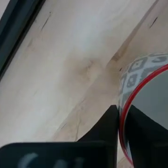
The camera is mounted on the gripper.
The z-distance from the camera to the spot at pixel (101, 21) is 0.166 metres.
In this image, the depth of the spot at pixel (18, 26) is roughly 0.170 metres.
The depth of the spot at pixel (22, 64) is 0.195 metres.
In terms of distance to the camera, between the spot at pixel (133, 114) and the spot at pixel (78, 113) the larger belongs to the spot at pixel (78, 113).
